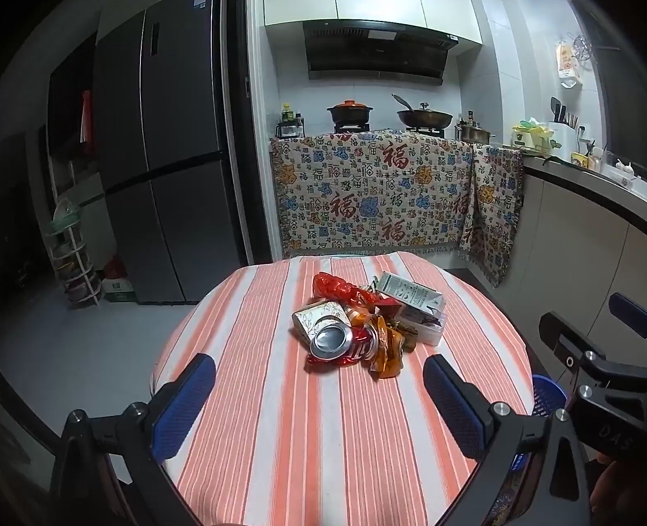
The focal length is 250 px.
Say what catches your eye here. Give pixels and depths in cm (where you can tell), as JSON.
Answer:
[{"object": "basket", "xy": [548, 392]}, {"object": "round striped table", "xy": [249, 407], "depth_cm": 27.4}, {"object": "carton", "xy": [409, 294], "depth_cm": 37.0}, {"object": "crushed can", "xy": [339, 345], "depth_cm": 31.7}]

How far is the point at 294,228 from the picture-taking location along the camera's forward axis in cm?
112.1

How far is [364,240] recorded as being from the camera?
1148mm

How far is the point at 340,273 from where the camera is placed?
57.8 centimetres

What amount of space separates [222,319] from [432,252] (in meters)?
1.08

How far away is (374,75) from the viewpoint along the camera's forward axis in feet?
4.08

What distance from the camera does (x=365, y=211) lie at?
3.555ft

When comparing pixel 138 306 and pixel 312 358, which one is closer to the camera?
pixel 312 358

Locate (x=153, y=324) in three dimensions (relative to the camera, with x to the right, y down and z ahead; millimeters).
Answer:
(-960, 329, 1144)

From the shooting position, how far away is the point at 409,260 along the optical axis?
61.0 centimetres

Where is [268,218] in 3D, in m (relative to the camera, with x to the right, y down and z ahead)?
(-0.235, -0.190, 1.038)

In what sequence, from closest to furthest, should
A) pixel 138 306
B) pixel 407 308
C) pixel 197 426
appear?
pixel 197 426 < pixel 407 308 < pixel 138 306

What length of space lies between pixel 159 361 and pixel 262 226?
0.78m

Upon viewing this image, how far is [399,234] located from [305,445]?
1.04 meters

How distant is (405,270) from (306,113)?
4.141ft

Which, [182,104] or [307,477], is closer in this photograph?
[307,477]

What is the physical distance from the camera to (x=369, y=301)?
1.289ft

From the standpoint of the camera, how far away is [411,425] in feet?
0.78
